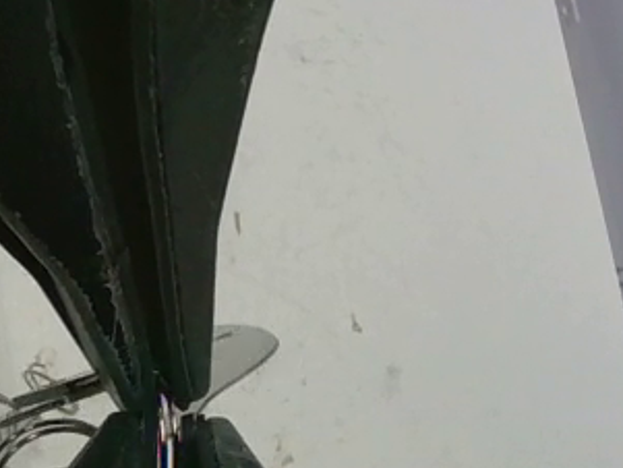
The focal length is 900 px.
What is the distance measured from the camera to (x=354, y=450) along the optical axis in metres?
0.48

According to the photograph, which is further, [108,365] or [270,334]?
[270,334]

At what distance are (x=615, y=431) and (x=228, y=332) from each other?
1.101ft

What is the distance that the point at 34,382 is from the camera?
370 mm

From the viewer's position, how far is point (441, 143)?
0.61 meters

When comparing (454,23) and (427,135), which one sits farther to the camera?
(454,23)

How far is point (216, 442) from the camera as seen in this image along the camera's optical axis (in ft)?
0.40

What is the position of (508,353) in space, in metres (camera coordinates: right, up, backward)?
(0.124, -0.078, -0.597)

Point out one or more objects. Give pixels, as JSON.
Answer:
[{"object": "small split ring", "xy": [38, 450]}]

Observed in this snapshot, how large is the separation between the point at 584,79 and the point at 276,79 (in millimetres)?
340

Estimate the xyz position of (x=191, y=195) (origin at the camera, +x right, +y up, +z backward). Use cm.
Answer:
(-1.5, 0.5, -11.4)

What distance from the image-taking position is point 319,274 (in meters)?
0.51

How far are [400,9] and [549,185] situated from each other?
17.1 cm

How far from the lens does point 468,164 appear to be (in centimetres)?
62.7

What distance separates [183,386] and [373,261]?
40.6cm

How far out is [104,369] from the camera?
0.422 feet

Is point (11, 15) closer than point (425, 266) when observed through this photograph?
Yes

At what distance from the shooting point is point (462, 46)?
661mm
